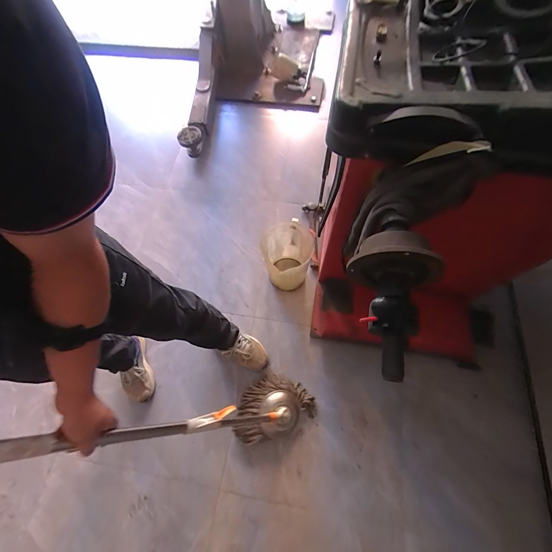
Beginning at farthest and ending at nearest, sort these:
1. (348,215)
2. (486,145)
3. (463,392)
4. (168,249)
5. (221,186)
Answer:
(221,186)
(168,249)
(463,392)
(348,215)
(486,145)

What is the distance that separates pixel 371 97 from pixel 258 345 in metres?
0.84

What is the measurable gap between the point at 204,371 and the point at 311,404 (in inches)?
15.84

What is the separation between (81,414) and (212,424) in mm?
310

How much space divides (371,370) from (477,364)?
1.329ft

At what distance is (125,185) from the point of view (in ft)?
4.54

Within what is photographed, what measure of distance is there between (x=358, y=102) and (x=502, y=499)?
1.23 metres

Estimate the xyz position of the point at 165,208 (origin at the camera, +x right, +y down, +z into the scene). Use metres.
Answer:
(-0.532, -0.325, 1.380)

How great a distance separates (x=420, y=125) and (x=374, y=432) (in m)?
0.94

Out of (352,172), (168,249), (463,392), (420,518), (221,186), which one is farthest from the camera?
(221,186)

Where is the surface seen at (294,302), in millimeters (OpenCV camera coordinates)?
(73, 106, 1158)

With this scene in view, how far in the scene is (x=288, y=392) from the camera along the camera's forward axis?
3.284 feet

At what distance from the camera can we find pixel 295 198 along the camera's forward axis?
132.1 cm

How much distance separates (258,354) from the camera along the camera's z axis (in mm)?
1058

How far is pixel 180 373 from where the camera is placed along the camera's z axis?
1.05 meters

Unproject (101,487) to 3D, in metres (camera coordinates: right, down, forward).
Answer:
(-0.562, 0.681, 0.919)

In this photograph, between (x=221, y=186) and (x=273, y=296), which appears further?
(x=221, y=186)

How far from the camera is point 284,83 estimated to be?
1516 mm

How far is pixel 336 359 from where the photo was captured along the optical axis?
104.5cm

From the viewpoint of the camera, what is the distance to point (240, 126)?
1.52 meters

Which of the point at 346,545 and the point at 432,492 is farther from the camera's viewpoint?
the point at 432,492

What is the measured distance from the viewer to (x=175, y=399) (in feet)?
3.35

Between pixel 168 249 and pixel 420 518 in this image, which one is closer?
pixel 420 518
